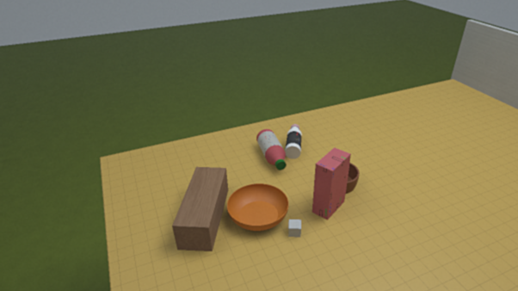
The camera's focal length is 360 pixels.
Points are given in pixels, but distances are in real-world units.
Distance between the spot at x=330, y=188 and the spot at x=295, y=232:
12.9 cm
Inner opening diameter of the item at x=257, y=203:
14.7 cm
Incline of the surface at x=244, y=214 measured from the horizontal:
0°
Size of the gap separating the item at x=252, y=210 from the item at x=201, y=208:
1.6 cm
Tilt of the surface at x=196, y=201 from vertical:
90°
